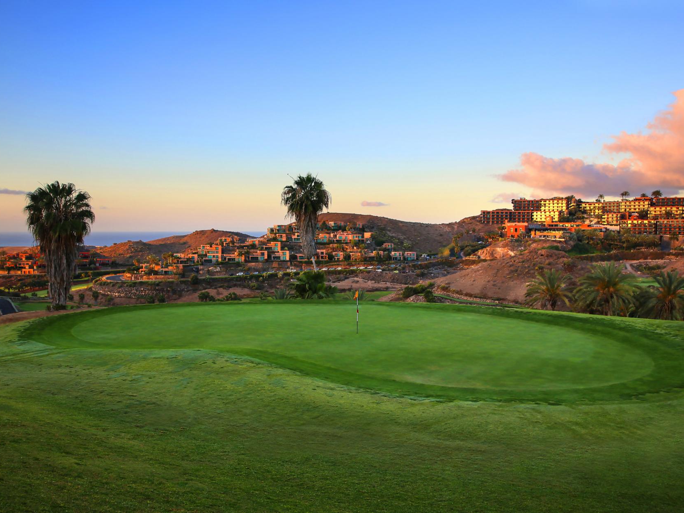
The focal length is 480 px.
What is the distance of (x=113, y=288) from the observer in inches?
3034

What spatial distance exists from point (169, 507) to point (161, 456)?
1.23 meters

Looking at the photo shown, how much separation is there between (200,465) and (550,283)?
95.2ft

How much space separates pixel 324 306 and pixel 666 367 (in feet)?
41.0

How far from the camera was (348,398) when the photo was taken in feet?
26.1

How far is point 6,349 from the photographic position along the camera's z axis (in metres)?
12.0

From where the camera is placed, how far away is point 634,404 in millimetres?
8044

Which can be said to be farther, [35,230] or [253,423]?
[35,230]

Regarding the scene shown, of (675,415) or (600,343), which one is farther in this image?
(600,343)

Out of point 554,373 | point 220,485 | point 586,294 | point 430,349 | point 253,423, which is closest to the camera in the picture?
point 220,485

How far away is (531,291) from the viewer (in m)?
31.3

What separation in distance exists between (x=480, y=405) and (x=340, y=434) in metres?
2.68

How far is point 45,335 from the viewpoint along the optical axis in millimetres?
13675

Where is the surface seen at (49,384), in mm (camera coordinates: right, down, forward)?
(-4884, 2138, 8157)

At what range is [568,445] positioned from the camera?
20.5ft

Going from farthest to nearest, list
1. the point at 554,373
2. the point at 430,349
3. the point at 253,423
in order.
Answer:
the point at 430,349
the point at 554,373
the point at 253,423

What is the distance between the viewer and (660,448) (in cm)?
616

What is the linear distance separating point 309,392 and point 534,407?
3709mm

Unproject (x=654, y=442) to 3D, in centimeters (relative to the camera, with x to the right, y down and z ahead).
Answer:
(427, 254, 638)

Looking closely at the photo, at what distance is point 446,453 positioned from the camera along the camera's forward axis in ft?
18.8

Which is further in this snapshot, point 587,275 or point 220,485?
point 587,275

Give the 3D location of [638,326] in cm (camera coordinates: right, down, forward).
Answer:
(887, 211, 1400)

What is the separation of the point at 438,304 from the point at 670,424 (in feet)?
41.3
